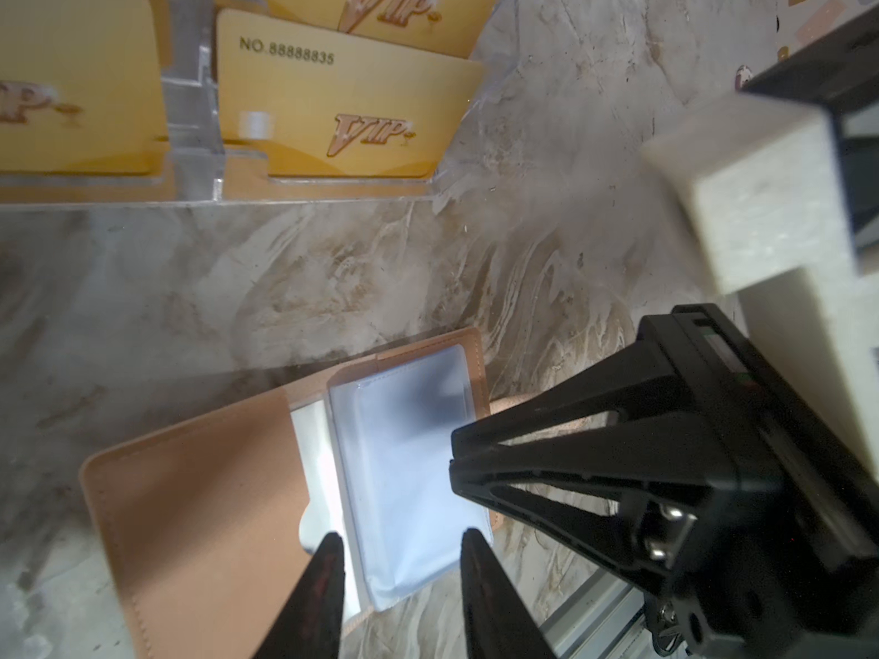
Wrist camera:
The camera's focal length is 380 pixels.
**Tell me the sideways distance I'd have to cover to line up with the thin gold plastic VIP card near (x=17, y=79). (Unit: millimeters) Reply in plain English.**
Roughly 83mm to the left.

**Let me know the depth of the gold credit card near (x=348, y=105). (Unit: millimeters) Reply in plain English.**
The camera is 119mm from the gold credit card near (x=348, y=105).

**In the camera's picture, would you move the gripper up or down to point at the thin gold plastic VIP card near (x=17, y=79)? Reply in plain English.**
Needs to go up.

**What's the remaining forward stroke to the thin gold plastic VIP card near (x=17, y=79)? (Unit: millimeters) Reply in plain English.**
That'd be 37mm.

**how much do we shift the wrist sideways to center the fingers on the gold credit card near (x=348, y=105)
(Unit: millimeters) Reply in plain English.**
15mm to the left to line up with the gold credit card near (x=348, y=105).

